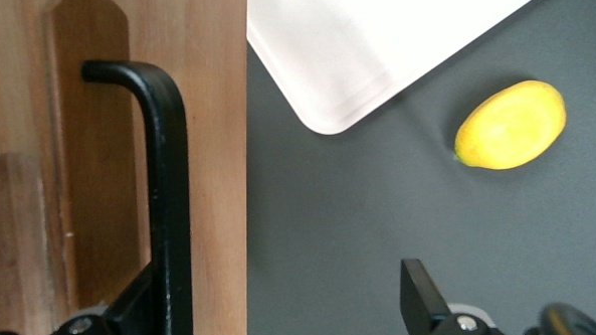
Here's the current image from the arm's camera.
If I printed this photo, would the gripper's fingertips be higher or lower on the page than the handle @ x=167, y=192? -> Lower
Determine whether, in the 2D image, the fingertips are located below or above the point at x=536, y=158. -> Below
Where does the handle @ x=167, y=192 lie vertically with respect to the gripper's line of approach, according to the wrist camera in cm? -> Up by 4.0cm
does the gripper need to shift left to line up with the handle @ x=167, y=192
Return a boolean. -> True
